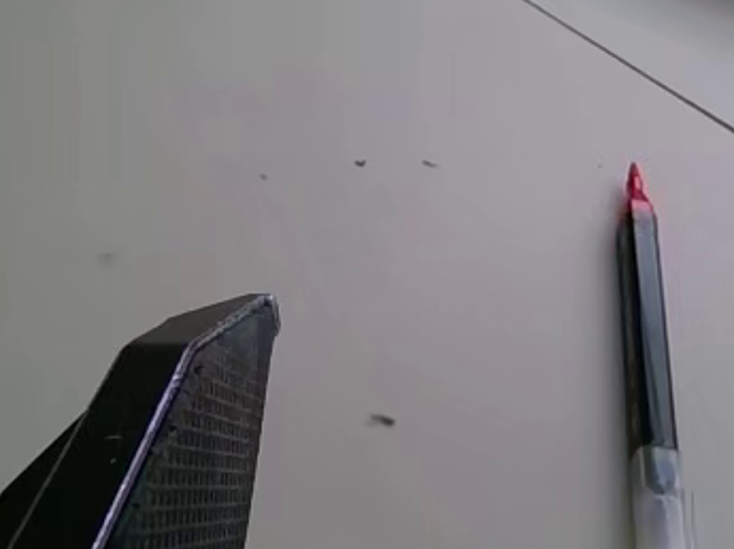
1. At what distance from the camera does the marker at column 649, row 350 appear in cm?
20.9 centimetres
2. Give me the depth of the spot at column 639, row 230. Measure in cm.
24.3 centimetres
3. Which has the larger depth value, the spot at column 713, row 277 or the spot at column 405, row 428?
the spot at column 713, row 277
